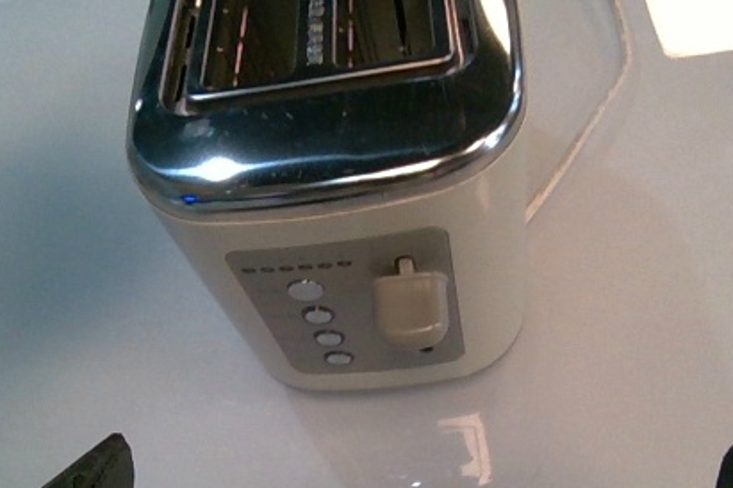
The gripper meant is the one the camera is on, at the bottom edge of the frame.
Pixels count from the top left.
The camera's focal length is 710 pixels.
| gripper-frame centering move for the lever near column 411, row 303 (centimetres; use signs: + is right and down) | 0.8, 6.2 |
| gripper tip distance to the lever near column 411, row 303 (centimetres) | 16.5 |
